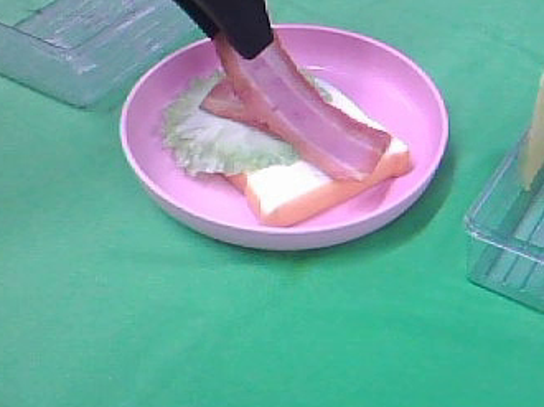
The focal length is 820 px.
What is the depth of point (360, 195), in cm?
51.0
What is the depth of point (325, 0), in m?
0.666
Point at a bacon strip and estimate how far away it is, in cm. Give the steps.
Location: (282, 102)
Edge pixels: (215, 40), (370, 174)
Apparent size = √((370 - 215)² + (174 - 40)²) = 205 px
Real size ≈ 12.0 cm
Distance = focal length × real size / apparent size = 820 × 12.0 / 205 = 48.0 cm
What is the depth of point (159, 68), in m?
0.552
